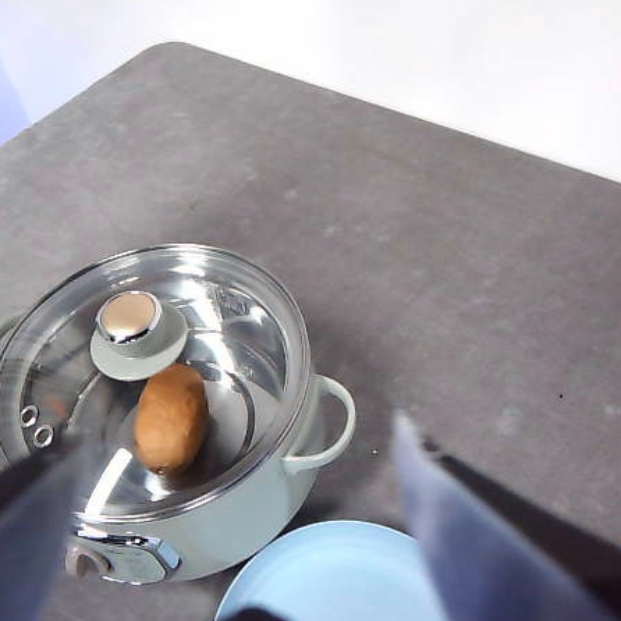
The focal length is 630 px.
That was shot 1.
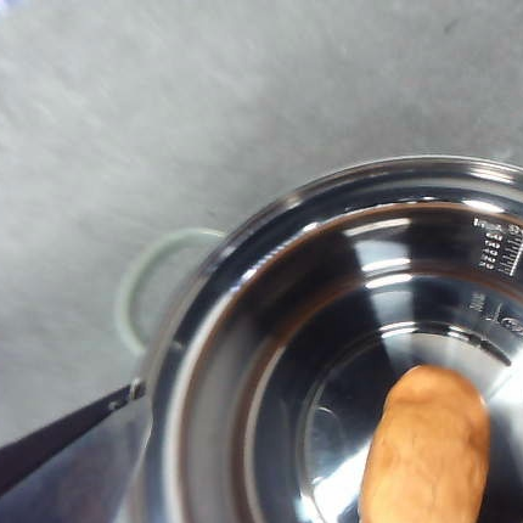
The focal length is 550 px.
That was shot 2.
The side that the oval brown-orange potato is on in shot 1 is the left.
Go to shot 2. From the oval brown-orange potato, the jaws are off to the left as seen in the photo.
